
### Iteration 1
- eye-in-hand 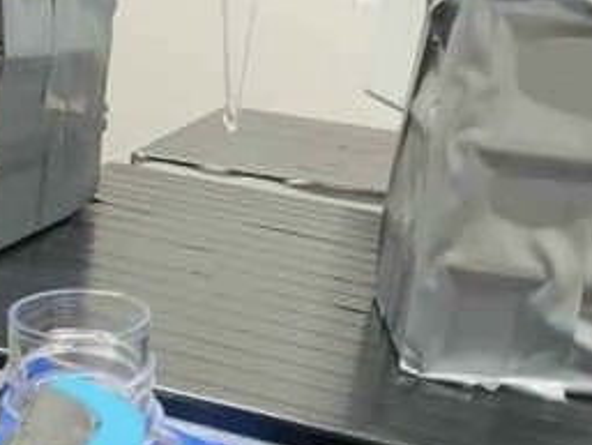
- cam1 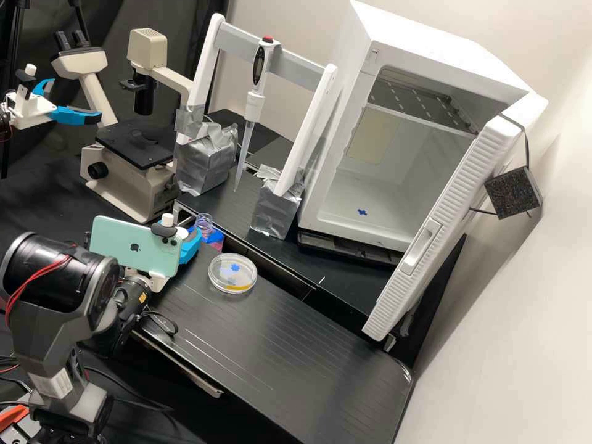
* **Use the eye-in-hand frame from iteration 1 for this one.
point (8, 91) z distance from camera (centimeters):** 34.4

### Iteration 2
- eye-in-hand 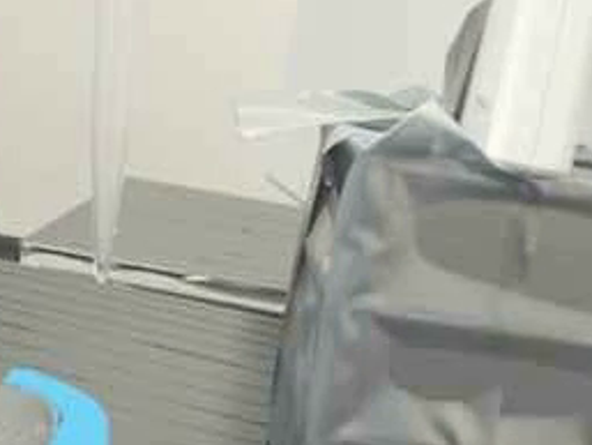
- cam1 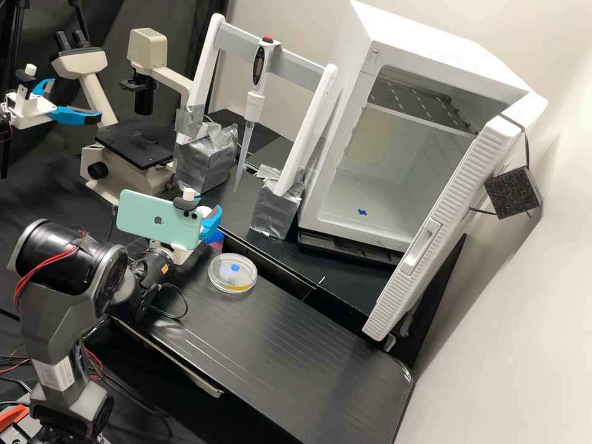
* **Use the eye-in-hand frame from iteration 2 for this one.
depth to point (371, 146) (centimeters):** 24.5
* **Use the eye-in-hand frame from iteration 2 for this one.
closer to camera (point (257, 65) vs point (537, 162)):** point (537, 162)
